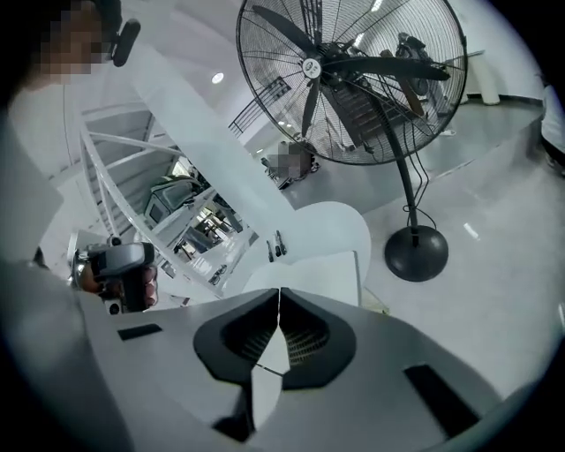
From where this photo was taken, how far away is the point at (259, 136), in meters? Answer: The depth is 4.870 meters.
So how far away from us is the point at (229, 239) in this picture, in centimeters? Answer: About 115.3 centimeters from the camera.
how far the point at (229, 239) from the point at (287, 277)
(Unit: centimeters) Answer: That's roughly 100.3 centimeters.
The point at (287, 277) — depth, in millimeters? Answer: 274 millimeters.
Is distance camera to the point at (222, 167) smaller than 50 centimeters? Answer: no
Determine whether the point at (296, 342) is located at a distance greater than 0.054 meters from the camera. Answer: yes
